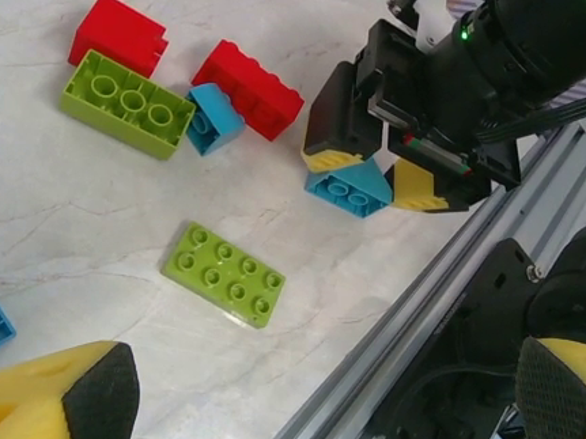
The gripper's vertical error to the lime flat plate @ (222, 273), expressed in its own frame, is 0.105 meters down.
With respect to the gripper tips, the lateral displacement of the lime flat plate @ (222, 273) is 0.054 meters to the left.
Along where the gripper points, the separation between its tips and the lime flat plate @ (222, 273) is 0.165 meters.
